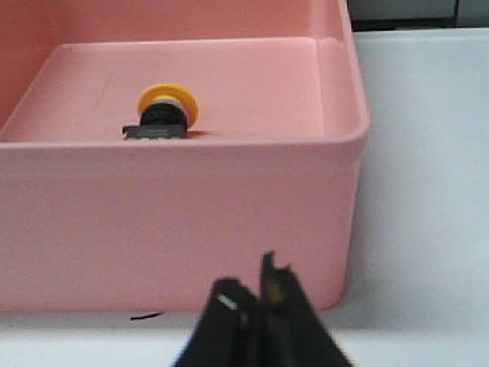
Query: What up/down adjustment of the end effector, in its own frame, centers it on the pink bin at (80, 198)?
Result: 5.3 cm down.
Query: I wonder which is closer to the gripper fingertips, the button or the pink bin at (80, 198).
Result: The pink bin.
